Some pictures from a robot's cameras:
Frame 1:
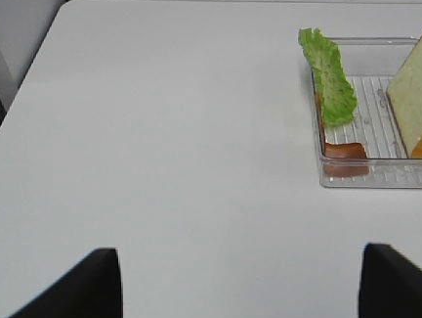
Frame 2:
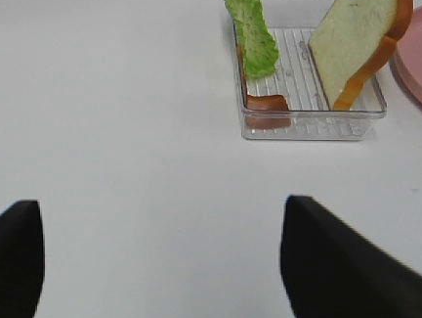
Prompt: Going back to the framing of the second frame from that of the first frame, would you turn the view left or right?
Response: right

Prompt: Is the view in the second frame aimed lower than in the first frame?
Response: yes

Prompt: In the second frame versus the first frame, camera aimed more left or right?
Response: right

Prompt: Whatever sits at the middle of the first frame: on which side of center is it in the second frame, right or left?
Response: left

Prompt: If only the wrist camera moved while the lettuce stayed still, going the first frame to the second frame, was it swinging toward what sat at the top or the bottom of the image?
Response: the bottom

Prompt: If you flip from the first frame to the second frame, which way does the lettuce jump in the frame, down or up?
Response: up

